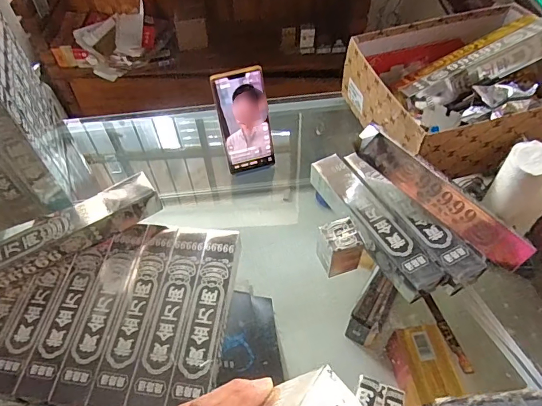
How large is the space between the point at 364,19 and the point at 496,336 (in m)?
1.234

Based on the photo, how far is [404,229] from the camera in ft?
1.750

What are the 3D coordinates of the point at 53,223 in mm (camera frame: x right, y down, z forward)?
(-272, 26, 505)

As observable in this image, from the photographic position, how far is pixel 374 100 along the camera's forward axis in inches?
24.72

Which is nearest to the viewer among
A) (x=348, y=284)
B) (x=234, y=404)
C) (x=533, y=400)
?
(x=533, y=400)

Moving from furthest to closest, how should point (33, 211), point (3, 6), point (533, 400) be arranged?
point (3, 6)
point (33, 211)
point (533, 400)

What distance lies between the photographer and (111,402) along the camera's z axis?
419mm

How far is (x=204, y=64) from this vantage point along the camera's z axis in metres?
1.603

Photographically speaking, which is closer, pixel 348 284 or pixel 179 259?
pixel 179 259

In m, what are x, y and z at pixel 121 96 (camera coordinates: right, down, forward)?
(-0.578, -0.410, 1.575)

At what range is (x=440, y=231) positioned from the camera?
0.525 m

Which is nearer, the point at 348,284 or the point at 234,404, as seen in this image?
the point at 234,404

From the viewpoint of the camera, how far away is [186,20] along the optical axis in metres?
1.548

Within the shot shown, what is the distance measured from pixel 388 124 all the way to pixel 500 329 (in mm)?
298

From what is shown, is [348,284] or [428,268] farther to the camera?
[348,284]

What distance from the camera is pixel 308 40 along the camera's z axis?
149.1cm

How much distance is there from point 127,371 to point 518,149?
513 millimetres

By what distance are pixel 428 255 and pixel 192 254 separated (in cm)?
29.0

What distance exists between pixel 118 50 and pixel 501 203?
1348 mm

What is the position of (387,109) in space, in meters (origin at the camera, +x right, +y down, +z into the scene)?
(0.165, -0.133, 0.602)

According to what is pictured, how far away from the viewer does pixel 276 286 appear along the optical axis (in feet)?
2.523

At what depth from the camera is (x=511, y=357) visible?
48.1cm

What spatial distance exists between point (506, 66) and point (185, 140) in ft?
6.765
